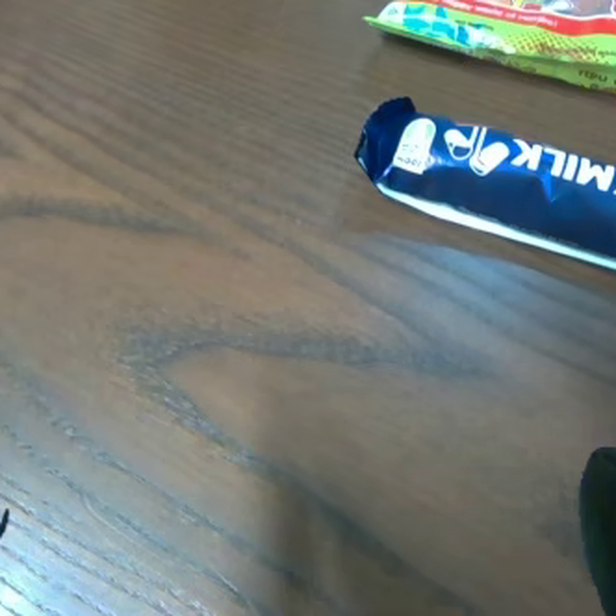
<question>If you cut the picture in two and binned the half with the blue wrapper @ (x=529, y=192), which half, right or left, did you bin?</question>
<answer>Right.</answer>
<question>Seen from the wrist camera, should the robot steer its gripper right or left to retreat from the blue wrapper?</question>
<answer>Left.</answer>
